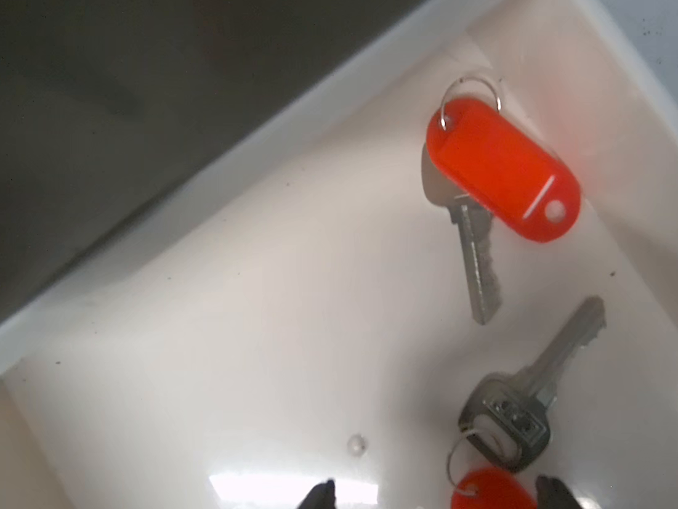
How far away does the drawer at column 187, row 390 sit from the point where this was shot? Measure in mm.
152 millimeters
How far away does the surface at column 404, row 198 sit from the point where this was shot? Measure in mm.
136 millimeters
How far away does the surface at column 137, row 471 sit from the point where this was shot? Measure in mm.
156 millimeters
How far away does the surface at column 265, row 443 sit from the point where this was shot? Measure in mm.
145 millimeters
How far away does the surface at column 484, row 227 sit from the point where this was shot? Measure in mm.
129 millimeters
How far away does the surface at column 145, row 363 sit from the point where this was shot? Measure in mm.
157 millimeters
